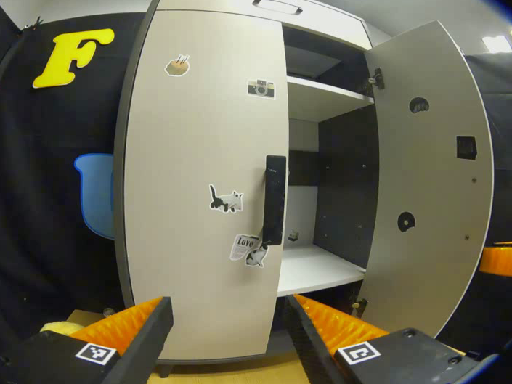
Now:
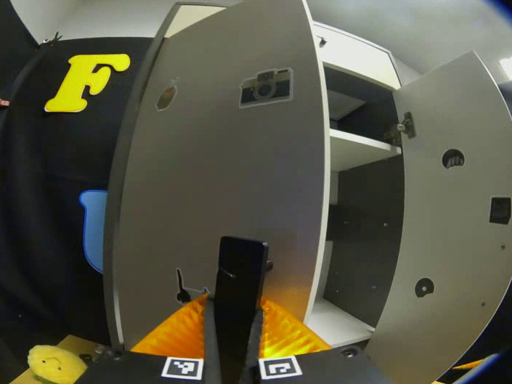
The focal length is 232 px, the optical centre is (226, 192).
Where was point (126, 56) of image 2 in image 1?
[110, 30]
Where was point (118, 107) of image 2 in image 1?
[109, 76]
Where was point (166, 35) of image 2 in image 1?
[156, 9]
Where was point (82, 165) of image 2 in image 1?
[75, 134]
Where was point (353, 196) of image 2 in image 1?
[332, 143]
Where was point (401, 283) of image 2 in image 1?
[384, 221]
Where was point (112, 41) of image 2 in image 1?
[96, 18]
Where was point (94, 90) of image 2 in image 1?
[81, 63]
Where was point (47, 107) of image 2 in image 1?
[35, 84]
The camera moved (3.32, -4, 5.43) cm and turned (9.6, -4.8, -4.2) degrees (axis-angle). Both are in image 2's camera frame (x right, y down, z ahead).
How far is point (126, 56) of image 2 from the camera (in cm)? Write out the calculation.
In image 1: (110, 30)
Lens distortion: too large to triangulate
Depth by eye ≈ 64.4 cm
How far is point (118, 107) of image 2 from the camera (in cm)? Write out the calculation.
In image 1: (109, 76)
Lens distortion: too large to triangulate
Depth by eye ≈ 62.3 cm
